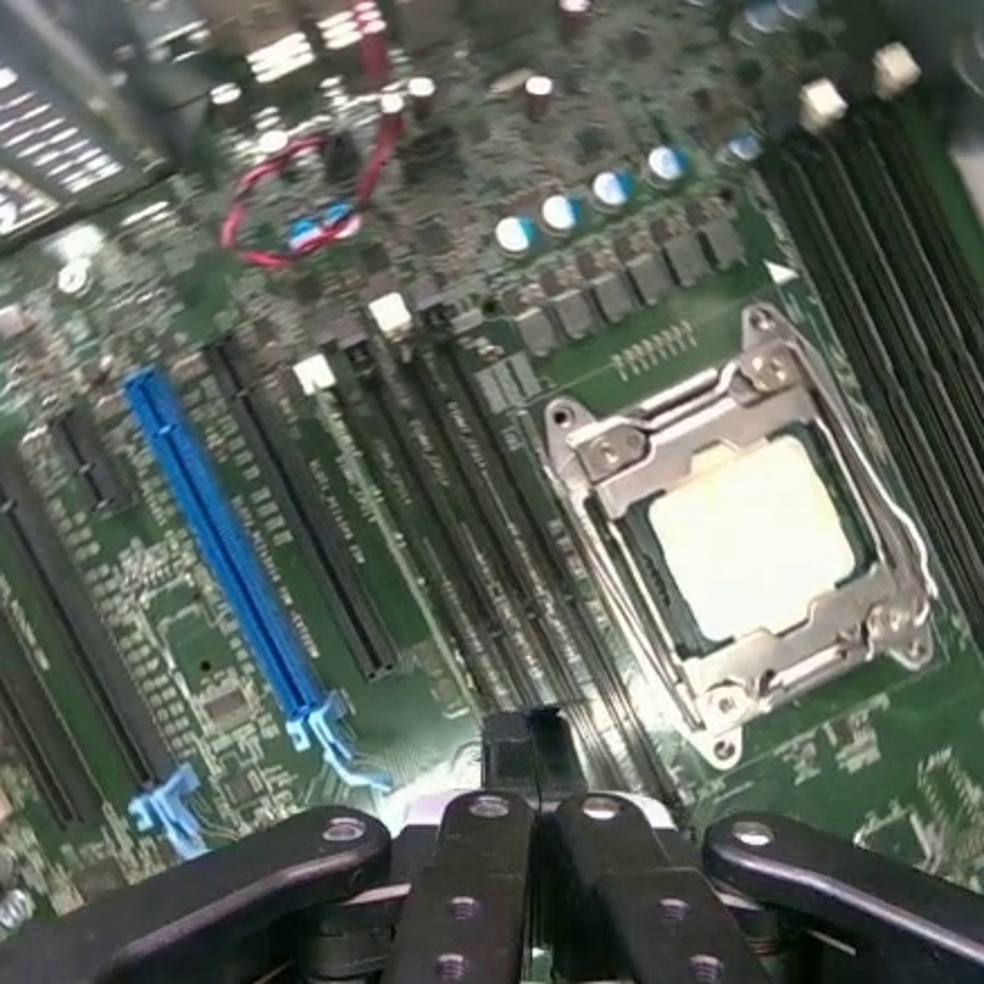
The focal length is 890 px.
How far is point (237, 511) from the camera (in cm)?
21.9
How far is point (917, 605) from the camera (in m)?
0.23
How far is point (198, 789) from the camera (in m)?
0.22
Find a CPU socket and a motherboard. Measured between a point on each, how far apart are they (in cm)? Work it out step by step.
CPU socket: pixel (755, 556), depth ~ 21.9 cm
Motherboard: pixel (648, 418), depth ~ 21.9 cm
Difference in the image plane ~ 4.3 cm
Depth difference = 21.9 - 21.9 = 0.0 cm
Distance = sqrt(difference in the image plane**2 + depth difference**2) = sqrt(4.3**2 + 0.0**2) = 4.3 cm
